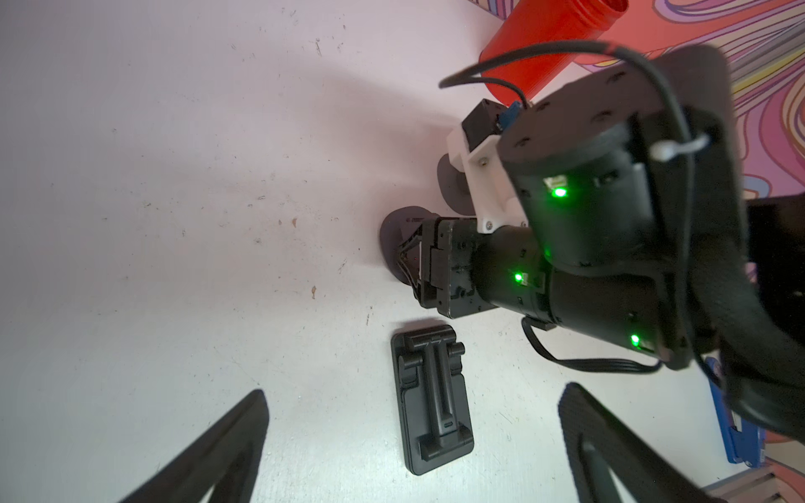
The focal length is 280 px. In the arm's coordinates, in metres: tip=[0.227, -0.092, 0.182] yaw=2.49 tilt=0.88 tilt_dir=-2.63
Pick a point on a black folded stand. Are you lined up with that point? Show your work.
Black folded stand: at (435, 400)
Spot straight below the gripper: (317, 369)
Gap right in the image ~ 0.102 m
Gap up in the image ~ -0.027 m
Image right, in the arm's axes = (cos(yaw), sin(yaw)) = (cos(2.49), sin(2.49)) = (-0.795, 0.606)
Image up, in the arm's axes = (-sin(yaw), cos(yaw)) = (-0.606, -0.795)
Move = gap right * image right + gap up * image up = 0.102 * (-0.795, 0.606) + (-0.027) * (-0.606, -0.795) = (-0.065, 0.083) m
Target = tip + move = (0.227, -0.092) + (-0.065, 0.083) = (0.162, -0.009) m
Distance to move = sqrt((-0.065)**2 + 0.083**2) = 0.105 m
Lined up (within 0.02 m)? 0.105 >= 0.02, so no
